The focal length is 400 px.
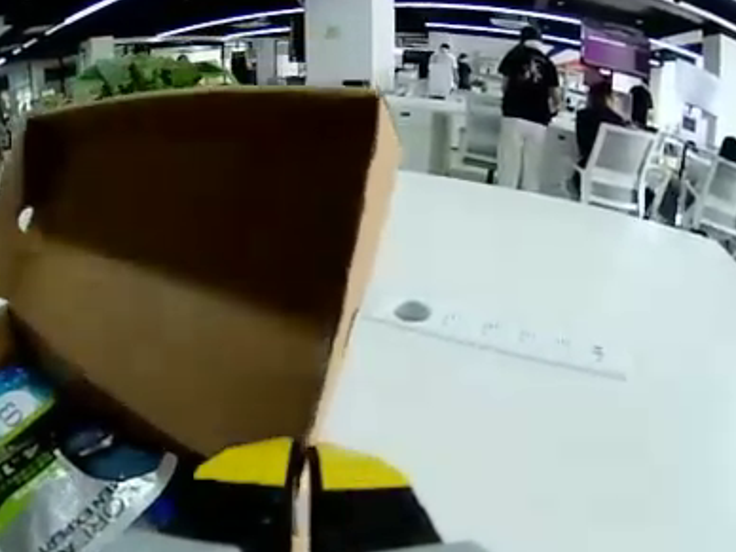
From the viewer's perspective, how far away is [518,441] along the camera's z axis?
0.915 ft

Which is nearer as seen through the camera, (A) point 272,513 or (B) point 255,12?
(A) point 272,513

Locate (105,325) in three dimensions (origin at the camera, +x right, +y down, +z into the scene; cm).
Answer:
(-14.5, 3.0, 18.8)

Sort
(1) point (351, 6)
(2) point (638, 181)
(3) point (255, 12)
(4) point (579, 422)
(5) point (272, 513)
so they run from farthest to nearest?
(3) point (255, 12) → (1) point (351, 6) → (2) point (638, 181) → (4) point (579, 422) → (5) point (272, 513)

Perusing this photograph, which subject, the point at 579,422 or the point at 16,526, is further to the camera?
the point at 579,422

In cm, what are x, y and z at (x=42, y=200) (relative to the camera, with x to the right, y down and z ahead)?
(-24.2, -5.5, 22.3)

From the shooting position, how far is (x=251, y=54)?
5328 mm

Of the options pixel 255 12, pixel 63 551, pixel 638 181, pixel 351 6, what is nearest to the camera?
pixel 63 551

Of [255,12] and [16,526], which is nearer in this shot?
[16,526]

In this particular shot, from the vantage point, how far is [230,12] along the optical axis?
5.065m

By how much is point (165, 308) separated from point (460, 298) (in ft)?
1.143

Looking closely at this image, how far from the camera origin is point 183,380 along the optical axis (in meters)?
0.167

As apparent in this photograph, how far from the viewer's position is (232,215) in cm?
17.1

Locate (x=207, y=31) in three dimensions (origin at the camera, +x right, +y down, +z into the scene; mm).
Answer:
(-2464, -3992, 5216)

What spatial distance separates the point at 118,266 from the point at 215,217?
0.075m

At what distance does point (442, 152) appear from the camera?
3.121 metres

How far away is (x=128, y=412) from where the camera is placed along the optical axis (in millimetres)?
180

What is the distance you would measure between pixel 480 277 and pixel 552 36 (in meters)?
6.595

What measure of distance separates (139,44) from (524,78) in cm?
604.2

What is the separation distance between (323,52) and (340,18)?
562mm

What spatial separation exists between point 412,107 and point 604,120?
4.827ft

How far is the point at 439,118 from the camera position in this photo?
296.1 centimetres

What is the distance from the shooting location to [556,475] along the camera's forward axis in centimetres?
24.7
